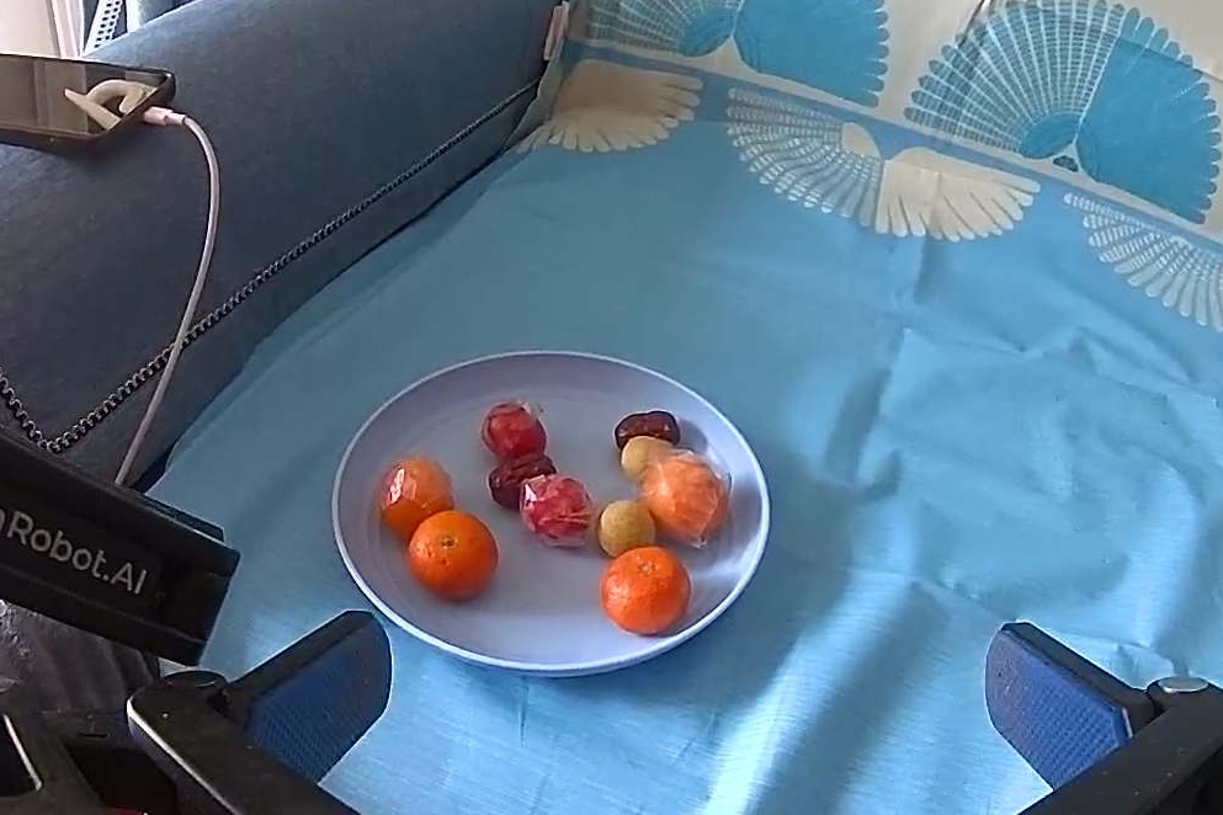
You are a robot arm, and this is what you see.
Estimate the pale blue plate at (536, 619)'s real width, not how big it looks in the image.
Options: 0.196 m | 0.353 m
0.196 m
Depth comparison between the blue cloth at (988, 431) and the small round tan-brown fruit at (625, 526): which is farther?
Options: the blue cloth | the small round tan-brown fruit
the blue cloth
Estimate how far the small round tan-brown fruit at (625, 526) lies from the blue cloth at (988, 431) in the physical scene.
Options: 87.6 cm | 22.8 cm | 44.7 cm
22.8 cm
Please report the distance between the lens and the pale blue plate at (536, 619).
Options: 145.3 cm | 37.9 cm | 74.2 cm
37.9 cm
